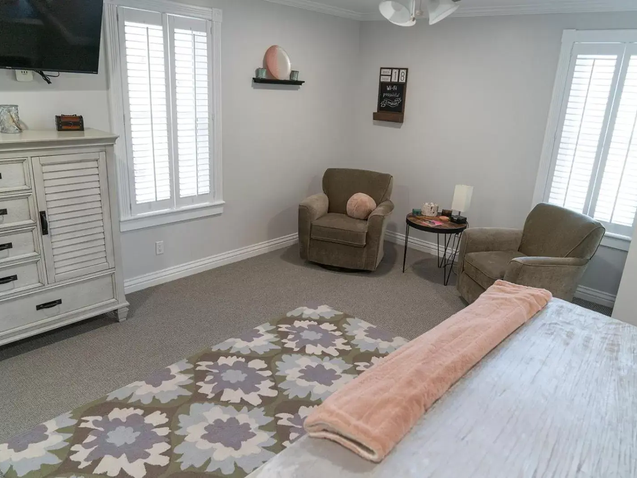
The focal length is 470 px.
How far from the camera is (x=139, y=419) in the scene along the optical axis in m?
2.45

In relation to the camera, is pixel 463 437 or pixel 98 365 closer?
pixel 463 437

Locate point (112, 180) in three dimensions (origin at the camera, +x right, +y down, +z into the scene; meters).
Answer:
(-1.35, -0.38, 3.11)

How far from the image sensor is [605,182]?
3.83m

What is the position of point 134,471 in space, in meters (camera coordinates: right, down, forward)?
(-0.82, 1.04, 2.11)

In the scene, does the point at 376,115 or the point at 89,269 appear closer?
the point at 89,269

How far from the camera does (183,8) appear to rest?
3.62 metres

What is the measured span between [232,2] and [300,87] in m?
1.08

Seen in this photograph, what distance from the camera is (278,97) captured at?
4.60 metres

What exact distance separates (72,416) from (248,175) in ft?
8.73

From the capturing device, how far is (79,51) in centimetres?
304

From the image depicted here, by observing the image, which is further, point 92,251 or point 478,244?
point 478,244

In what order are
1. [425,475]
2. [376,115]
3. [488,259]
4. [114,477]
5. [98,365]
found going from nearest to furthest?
[425,475] → [114,477] → [98,365] → [488,259] → [376,115]

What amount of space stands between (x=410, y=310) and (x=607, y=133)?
2.17 meters

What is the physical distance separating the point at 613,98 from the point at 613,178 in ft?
2.11

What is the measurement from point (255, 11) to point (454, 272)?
3068 millimetres

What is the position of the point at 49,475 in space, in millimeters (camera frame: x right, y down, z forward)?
(-1175, 1033, 2083)

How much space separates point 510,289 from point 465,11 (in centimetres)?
310

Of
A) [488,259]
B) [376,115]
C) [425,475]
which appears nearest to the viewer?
[425,475]

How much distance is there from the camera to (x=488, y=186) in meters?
4.59

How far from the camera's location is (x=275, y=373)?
2865mm

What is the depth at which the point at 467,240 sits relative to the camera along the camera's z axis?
3.88 metres

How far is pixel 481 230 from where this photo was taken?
12.9 ft
